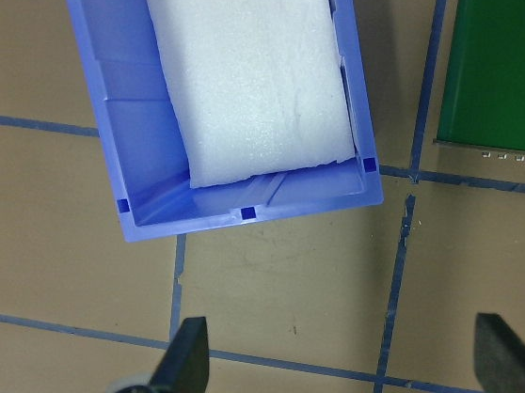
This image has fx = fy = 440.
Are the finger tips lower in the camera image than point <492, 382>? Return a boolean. False.
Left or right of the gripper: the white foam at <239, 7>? Left.
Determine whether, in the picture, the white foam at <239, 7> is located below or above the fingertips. Above.
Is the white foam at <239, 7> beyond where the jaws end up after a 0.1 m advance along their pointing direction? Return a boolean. True
